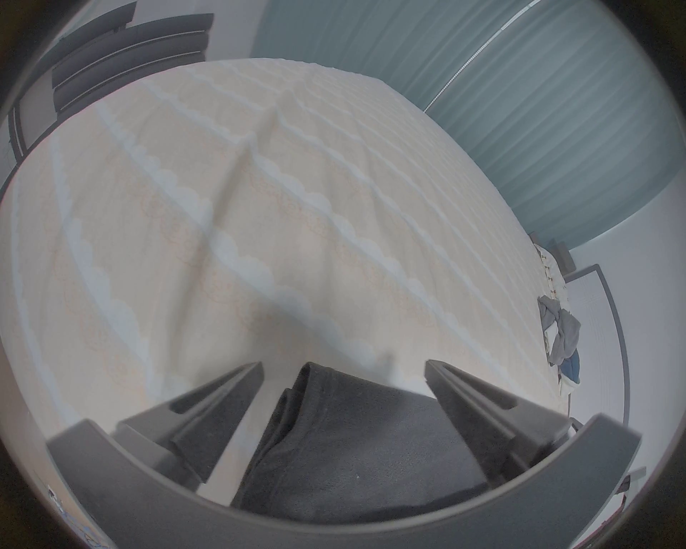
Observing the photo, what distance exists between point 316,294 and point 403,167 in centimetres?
24.5

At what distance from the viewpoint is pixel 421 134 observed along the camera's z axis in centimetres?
41.6

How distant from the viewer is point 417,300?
0.516 ft

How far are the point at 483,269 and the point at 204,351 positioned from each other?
0.349 metres

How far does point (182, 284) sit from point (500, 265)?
1.563 ft

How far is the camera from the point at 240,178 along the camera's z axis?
120 millimetres

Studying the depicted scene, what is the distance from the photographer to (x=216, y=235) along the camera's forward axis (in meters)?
0.100

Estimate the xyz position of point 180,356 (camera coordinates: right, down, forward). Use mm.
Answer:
(-81, 41, 70)

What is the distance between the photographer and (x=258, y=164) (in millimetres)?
135

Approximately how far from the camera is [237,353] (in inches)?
3.36

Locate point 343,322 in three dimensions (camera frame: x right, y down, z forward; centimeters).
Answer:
(0.1, 3.1, 11.9)

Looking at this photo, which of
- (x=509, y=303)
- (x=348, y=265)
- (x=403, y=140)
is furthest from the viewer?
(x=403, y=140)

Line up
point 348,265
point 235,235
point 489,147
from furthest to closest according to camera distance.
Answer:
point 489,147
point 348,265
point 235,235

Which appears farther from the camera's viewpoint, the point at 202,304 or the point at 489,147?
the point at 489,147

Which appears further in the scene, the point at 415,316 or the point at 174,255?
the point at 415,316

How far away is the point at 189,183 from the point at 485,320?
343 millimetres

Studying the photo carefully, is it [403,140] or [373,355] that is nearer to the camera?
[373,355]

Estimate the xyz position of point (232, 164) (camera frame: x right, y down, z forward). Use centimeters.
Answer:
(-8.5, -8.6, 12.0)

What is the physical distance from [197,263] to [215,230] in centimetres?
2.4

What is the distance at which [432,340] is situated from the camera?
0.490 ft

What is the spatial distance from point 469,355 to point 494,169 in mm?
1467

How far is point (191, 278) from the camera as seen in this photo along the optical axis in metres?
0.085

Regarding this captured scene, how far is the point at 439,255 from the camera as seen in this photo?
202mm
